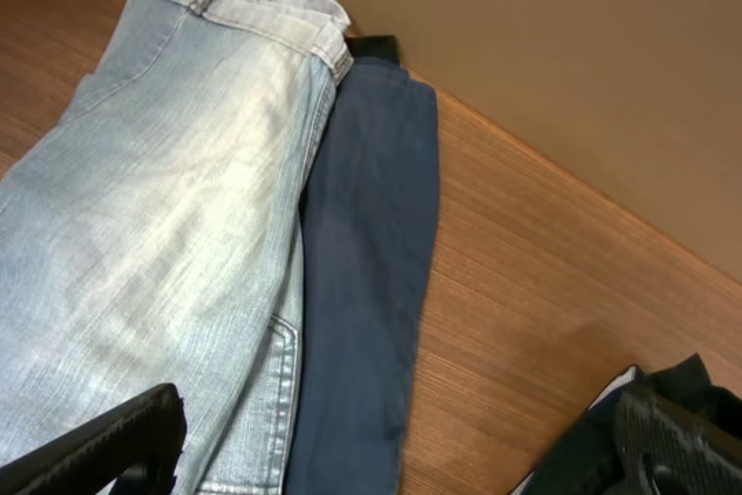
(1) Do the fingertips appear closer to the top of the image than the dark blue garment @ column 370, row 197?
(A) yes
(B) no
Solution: (B)
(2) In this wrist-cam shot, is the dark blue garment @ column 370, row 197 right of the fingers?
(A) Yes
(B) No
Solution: (B)
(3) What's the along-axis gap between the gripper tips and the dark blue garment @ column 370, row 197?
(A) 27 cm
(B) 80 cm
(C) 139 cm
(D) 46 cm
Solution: (A)
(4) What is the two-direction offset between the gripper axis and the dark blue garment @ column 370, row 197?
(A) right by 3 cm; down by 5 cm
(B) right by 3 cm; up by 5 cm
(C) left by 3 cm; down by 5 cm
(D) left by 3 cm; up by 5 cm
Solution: (C)
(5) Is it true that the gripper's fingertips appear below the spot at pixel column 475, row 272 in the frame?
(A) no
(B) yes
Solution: (B)
